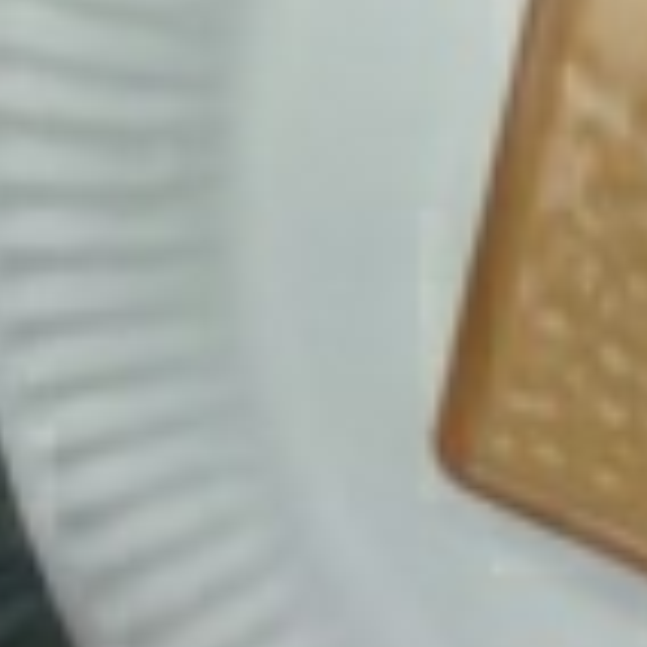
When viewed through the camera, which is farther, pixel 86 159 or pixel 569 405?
pixel 86 159

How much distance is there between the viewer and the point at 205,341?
0.186 m

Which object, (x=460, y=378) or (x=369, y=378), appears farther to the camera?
(x=369, y=378)

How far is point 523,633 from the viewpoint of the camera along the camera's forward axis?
0.169 m

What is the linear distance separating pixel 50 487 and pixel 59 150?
4.6cm

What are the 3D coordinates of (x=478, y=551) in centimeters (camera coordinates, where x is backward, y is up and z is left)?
(-17.1, -2.9, -1.9)

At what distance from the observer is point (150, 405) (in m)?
0.188

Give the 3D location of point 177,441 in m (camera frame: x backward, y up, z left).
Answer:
(-0.187, -0.016, 0.020)

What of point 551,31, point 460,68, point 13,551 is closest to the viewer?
point 551,31

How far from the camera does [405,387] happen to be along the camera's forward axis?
0.174m

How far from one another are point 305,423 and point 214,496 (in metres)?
0.016

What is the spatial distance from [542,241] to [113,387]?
0.073 metres

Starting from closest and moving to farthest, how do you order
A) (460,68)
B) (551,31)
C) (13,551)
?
(551,31), (460,68), (13,551)

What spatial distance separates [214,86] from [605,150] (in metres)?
0.064

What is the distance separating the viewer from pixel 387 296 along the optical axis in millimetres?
174

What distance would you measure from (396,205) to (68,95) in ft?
0.152

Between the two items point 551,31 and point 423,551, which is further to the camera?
point 423,551

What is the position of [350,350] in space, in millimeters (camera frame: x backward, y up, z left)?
(-178, -4, -4)

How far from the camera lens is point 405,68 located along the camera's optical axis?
168mm

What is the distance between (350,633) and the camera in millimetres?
180

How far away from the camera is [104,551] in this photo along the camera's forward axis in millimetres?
190

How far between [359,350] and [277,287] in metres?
0.014

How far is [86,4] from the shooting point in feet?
0.593
